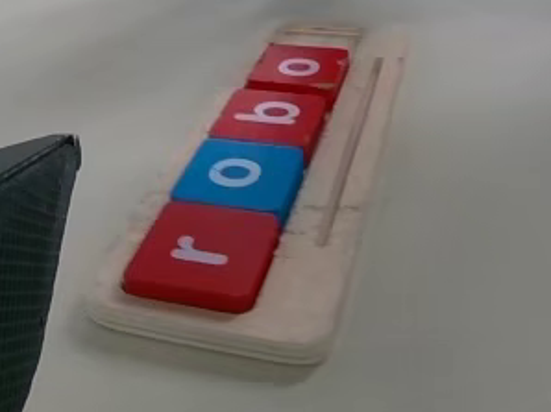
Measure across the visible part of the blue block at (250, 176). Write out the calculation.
Real size ≈ 3.1 cm
Opposite edges: (189, 164), (298, 187)
Size in the image = √((298 - 189)² + (187 - 164)²) = 111 px
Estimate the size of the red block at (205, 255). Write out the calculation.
Real size ≈ 3.1 cm
Opposite edges: (142, 244), (269, 267)
Size in the image = √((269 - 142)² + (267 - 244)²) = 129 px
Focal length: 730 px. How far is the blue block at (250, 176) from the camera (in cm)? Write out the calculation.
Depth = focal length × real size / size in the image = 730 × 3.1 / 111 = 20.4 cm
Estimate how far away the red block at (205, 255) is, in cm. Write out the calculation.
Depth = focal length × real size / size in the image = 730 × 3.1 / 129 = 17.5 cm
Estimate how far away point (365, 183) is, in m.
0.196
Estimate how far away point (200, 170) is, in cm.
19.6
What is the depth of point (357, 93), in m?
0.243
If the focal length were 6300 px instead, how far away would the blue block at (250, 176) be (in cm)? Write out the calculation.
Depth = focal length × real size / size in the image = 6300 × 3.1 / 111 = 175.9 cm
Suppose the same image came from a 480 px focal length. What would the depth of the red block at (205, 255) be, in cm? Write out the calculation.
Depth = focal length × real size / size in the image = 480 × 3.1 / 129 = 11.5 cm
